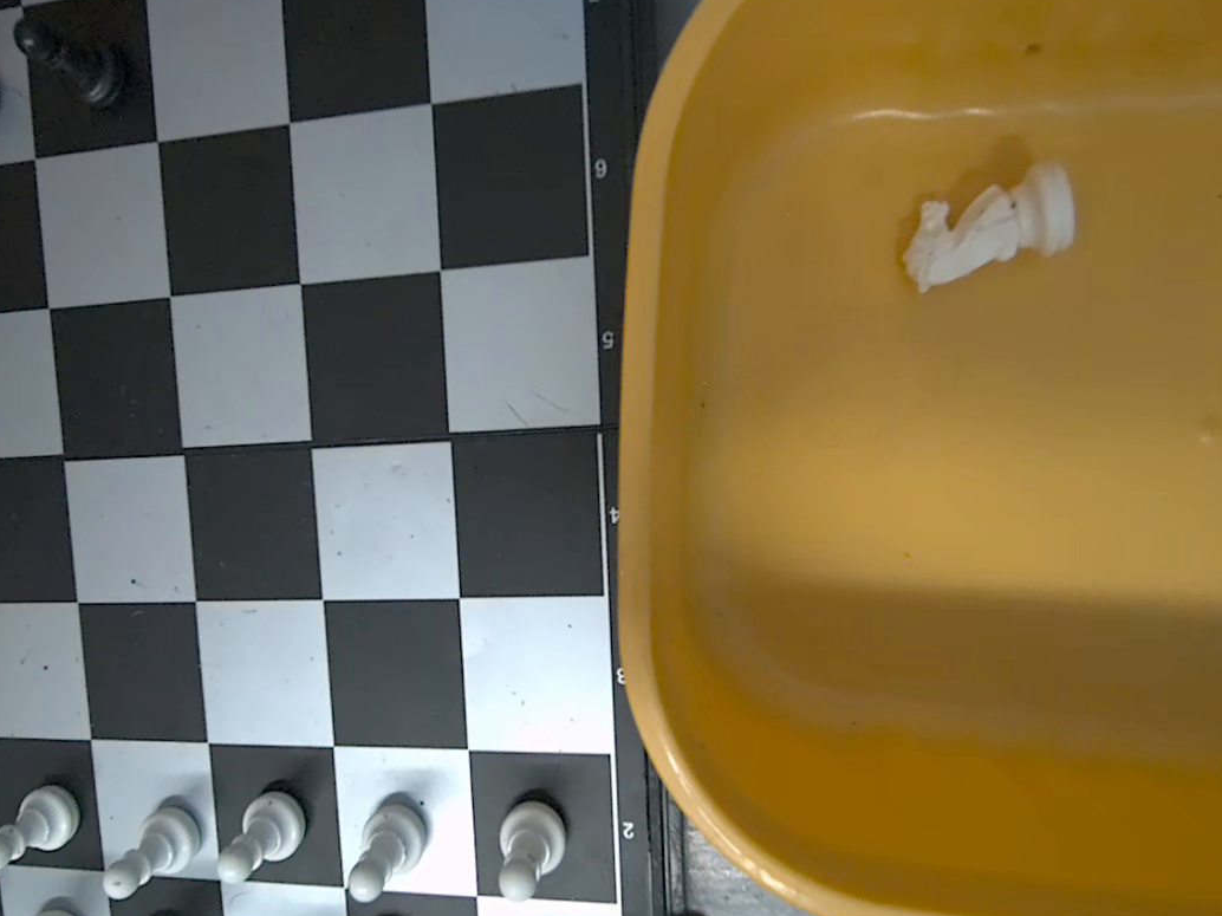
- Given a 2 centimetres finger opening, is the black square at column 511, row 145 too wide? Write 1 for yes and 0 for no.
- 1
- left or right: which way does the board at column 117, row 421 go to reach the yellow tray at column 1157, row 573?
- right
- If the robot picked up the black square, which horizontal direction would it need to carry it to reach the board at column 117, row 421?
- left
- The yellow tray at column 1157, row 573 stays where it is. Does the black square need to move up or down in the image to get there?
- down
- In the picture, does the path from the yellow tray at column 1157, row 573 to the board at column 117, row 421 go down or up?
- up
